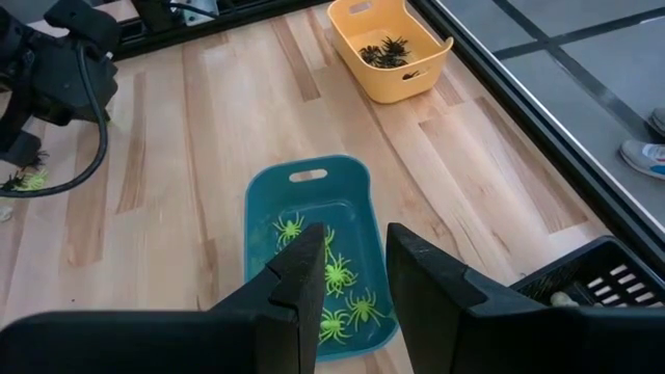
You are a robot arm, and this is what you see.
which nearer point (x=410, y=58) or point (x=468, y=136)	point (x=468, y=136)
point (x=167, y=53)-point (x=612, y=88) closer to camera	point (x=167, y=53)
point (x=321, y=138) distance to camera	380 millimetres
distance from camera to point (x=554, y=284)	246 millimetres
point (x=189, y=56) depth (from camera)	492 millimetres
